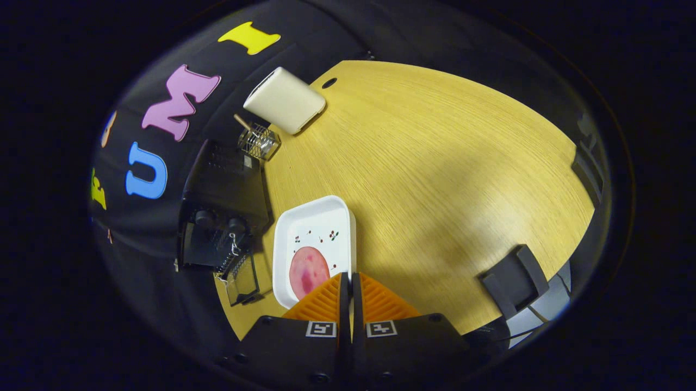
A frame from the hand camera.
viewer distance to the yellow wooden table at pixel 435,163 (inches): 7.8
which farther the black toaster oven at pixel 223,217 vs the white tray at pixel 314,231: black toaster oven
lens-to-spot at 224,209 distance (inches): 10.0
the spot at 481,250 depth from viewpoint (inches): 5.5
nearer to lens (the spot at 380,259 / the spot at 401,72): spot at 380,259
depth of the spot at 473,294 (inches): 4.9
